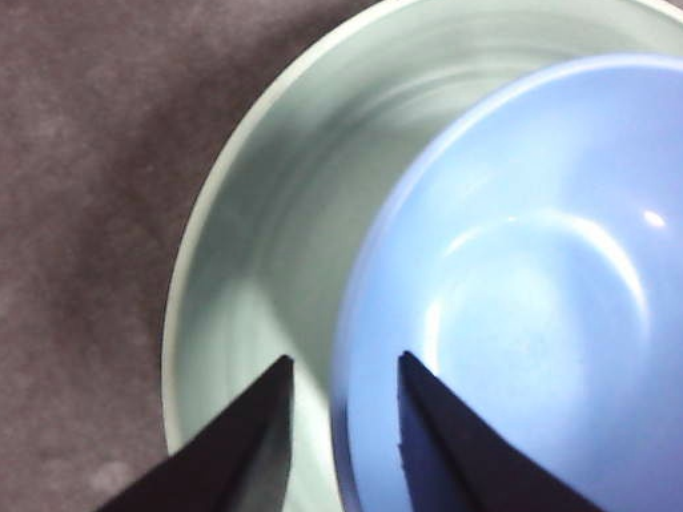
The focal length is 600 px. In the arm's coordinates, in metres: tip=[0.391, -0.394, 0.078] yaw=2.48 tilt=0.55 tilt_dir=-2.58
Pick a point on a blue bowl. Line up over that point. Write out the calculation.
Blue bowl: pixel (565, 256)
Going straight down, the gripper lands at: (349, 370)
Error right in the picture: about 0.067 m
Error up in the picture: about 0.028 m
Picture right, in the arm's axes = (cos(yaw), sin(yaw)) = (cos(2.48), sin(2.48)) = (-0.789, 0.614)
Picture up, in the arm's axes = (-sin(yaw), cos(yaw)) = (-0.614, -0.789)
Move = error right * picture right + error up * picture up = 0.067 * (-0.789, 0.614) + 0.028 * (-0.614, -0.789) = (-0.070, 0.019) m
Target = tip + move = (0.391, -0.394) + (-0.070, 0.019) = (0.321, -0.375) m
Length of the move = sqrt((-0.070)^2 + 0.019^2) = 0.073 m
Lined up before the move (within 0.02 m)? 0.073 >= 0.02, so no
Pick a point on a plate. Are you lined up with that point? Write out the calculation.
Plate: pixel (298, 185)
Going straight down, the gripper lands at: (349, 370)
Error right in the picture: about -0.009 m
Error up in the picture: about 0.045 m
Picture right, in the arm's axes = (cos(yaw), sin(yaw)) = (cos(2.48), sin(2.48)) = (-0.789, 0.614)
Picture up, in the arm's axes = (-sin(yaw), cos(yaw)) = (-0.614, -0.789)
Move = error right * picture right + error up * picture up = -0.009 * (-0.789, 0.614) + 0.045 * (-0.614, -0.789) = (-0.021, -0.041) m
Target = tip + move = (0.391, -0.394) + (-0.021, -0.041) = (0.370, -0.435) m
Length of the move = sqrt((-0.021)^2 + (-0.041)^2) = 0.046 m
Lined up (within 0.02 m)? 0.046 >= 0.02, so no
